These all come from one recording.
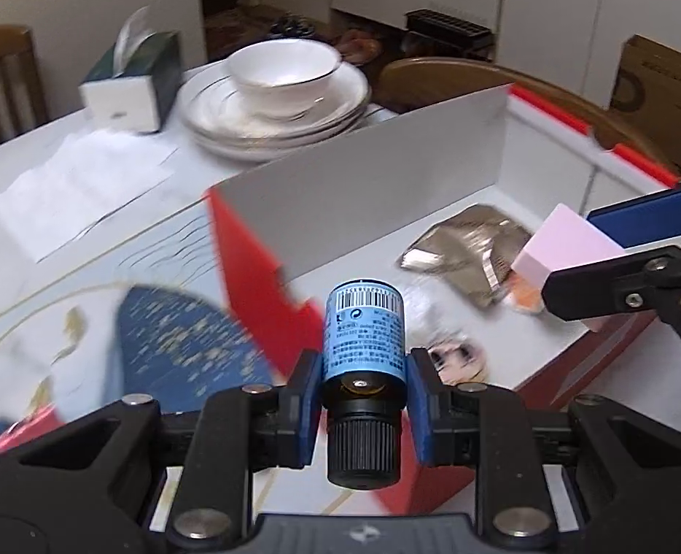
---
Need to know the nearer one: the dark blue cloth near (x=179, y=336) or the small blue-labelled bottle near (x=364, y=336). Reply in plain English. The small blue-labelled bottle is nearer the lens.
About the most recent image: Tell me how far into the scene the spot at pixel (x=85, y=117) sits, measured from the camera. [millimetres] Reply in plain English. It's about 623 mm away.
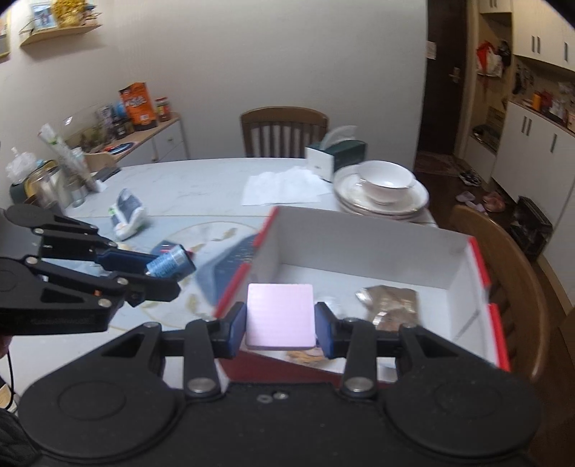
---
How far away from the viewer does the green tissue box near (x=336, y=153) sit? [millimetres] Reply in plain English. It's about 589 mm away.
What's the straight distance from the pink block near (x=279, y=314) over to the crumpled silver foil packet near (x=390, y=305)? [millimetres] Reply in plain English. Estimated: 210 mm.
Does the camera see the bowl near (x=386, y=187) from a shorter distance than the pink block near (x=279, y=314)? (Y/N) N.
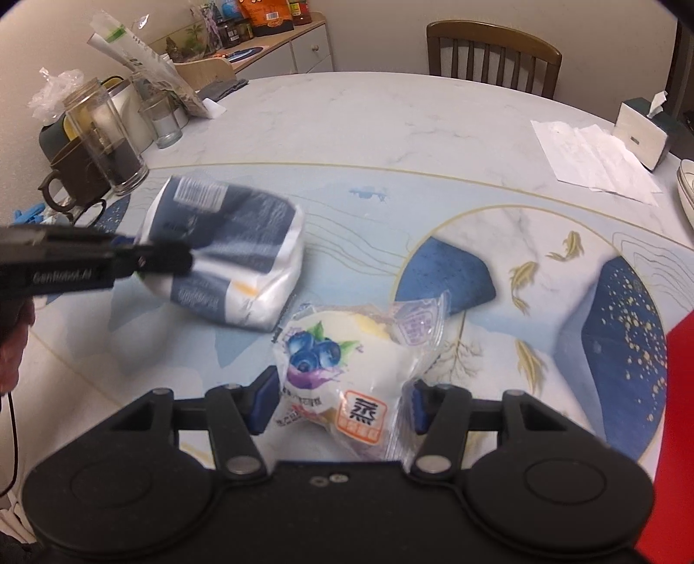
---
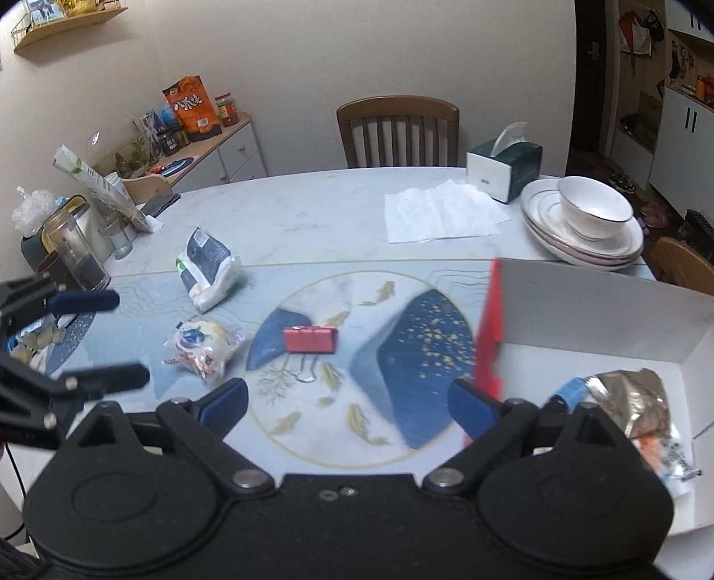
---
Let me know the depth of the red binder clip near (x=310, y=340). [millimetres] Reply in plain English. 340 mm or so.
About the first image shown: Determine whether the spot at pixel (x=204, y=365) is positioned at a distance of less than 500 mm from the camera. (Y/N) Y.
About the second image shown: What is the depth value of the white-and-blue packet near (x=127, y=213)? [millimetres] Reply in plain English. It's roughly 507 mm from the lens.
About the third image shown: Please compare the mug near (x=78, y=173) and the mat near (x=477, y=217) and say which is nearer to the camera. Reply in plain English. Pretty sure it's the mat.
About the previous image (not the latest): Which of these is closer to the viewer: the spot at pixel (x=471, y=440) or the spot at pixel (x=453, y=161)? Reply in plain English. Should be the spot at pixel (x=471, y=440).
